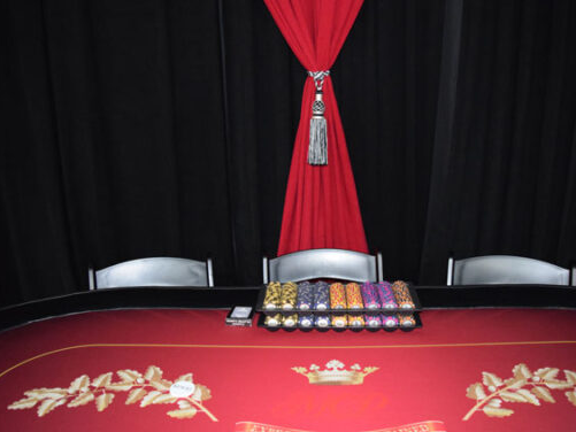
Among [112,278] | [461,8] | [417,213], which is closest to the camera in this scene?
[112,278]

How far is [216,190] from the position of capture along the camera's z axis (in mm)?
2812

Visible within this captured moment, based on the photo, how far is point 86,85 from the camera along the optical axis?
8.68ft

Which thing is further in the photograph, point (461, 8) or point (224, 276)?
point (224, 276)

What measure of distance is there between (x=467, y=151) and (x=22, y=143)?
284 cm

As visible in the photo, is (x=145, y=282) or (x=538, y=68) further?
(x=538, y=68)

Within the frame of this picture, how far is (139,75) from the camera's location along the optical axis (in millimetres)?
2681

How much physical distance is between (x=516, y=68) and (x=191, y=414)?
8.95 feet

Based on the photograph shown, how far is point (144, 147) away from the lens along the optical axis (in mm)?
2774

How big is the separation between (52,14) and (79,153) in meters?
0.82

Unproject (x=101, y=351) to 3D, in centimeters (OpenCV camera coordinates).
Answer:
(-53, 38, 120)

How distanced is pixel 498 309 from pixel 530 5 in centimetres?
209

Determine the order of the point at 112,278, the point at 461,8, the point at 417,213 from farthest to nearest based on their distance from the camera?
the point at 417,213
the point at 461,8
the point at 112,278

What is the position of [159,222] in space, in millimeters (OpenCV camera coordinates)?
(-870, 43, 2866)

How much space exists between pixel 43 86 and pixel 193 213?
1.19m

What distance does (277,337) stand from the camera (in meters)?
1.25

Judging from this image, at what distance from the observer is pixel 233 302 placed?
1.43 meters

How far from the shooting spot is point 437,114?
2.62m

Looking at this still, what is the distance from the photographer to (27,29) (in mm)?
2526

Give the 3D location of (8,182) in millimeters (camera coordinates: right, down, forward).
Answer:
(-1749, -213, 2670)

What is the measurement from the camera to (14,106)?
2631 millimetres

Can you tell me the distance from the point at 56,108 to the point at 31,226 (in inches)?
30.6

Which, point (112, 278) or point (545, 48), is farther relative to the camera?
point (545, 48)
